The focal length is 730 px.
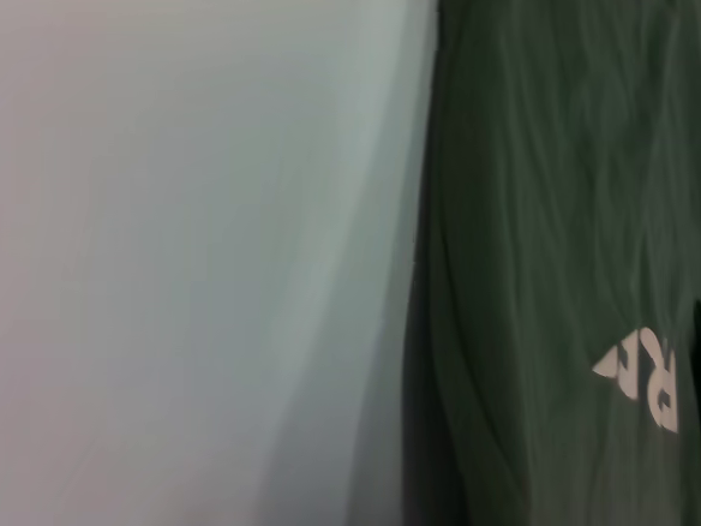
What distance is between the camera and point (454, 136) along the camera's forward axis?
9.25 inches

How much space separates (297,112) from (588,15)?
0.24 meters

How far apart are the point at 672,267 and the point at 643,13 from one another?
0.15m

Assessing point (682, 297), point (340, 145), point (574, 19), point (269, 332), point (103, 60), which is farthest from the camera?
point (682, 297)

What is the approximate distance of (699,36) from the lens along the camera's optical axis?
545 mm

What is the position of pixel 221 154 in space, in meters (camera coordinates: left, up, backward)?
(0.028, 0.024, -0.158)

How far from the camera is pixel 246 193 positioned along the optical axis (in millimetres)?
163

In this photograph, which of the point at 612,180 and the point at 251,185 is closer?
the point at 251,185

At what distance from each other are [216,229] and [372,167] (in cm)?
6.4

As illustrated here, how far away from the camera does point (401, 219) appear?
21.3 cm

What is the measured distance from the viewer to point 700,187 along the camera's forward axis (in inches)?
19.88

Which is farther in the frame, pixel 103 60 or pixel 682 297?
pixel 682 297

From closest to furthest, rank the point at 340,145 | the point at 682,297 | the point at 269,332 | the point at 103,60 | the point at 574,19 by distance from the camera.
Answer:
the point at 103,60
the point at 269,332
the point at 340,145
the point at 574,19
the point at 682,297

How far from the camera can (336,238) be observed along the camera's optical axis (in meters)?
0.19

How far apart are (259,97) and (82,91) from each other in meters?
0.05

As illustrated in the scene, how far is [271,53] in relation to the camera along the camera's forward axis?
175 millimetres

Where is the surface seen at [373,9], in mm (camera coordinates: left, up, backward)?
(-7, 74, -214)

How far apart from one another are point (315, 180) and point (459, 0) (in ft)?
0.35

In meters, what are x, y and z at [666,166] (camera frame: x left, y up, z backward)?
(-0.189, 0.058, -0.449)

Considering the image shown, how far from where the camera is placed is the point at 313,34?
18.9 centimetres

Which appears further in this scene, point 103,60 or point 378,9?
point 378,9

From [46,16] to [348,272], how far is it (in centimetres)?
9.4

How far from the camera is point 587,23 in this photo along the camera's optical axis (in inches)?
14.13
